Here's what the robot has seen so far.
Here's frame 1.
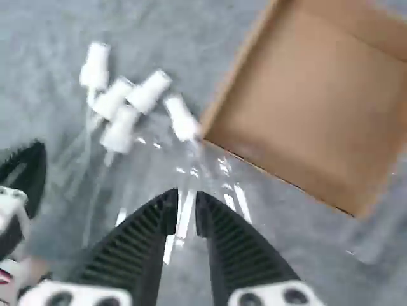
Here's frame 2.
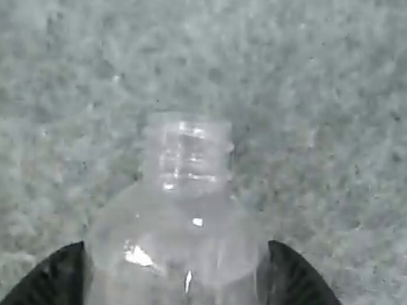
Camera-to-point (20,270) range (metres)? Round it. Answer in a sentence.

The depth is 0.12 meters.

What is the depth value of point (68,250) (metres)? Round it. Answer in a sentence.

I'd say 0.12 meters.

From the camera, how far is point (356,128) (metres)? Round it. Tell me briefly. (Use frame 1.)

0.27 meters from the camera.

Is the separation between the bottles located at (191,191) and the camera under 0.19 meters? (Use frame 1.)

No

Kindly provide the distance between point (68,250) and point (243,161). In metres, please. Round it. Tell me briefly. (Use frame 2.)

0.05 meters

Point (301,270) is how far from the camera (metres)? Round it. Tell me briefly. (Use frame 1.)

Depth: 0.28 meters.

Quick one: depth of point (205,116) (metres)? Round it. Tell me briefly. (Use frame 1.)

0.28 meters from the camera.

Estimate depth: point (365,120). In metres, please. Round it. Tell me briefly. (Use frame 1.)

Close to 0.27 meters.

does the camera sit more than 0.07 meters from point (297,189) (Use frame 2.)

Yes

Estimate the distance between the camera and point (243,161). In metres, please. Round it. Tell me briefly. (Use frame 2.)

About 0.12 meters.

